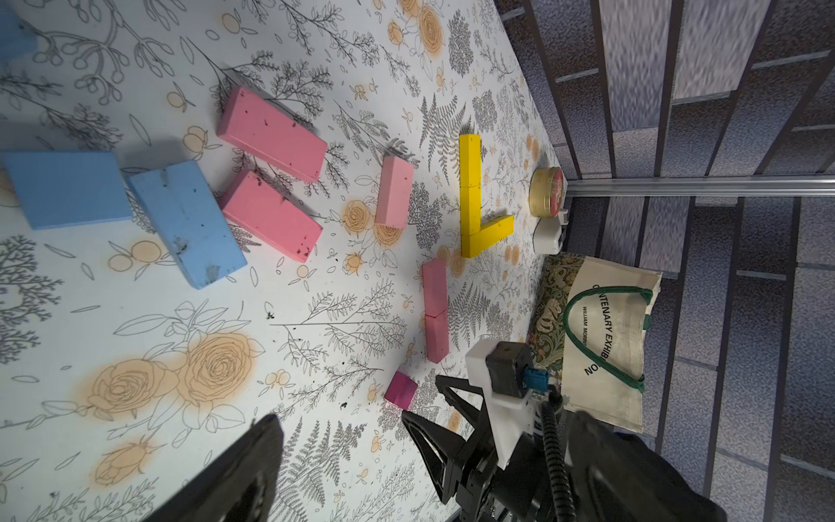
Input: Imagine the robot picked up the blue brick @ (172, 191) and placed it at the magenta cube @ (401, 390). Would it have moved the object closer to the camera or farther from the camera?
Output: farther
Input: The blue brick @ (172, 191) doesn't move. Which way, right or left, does the magenta cube @ (401, 390) need to travel in the image to reach it?
Output: left
Input: The location of the black ribbed conduit @ (561, 488): how do I move the blue brick @ (172, 191) there, using the camera's left/right, up/down and forward/back? Give it in centimeters.
Output: 18.6 right, 12.5 down and 2.0 back
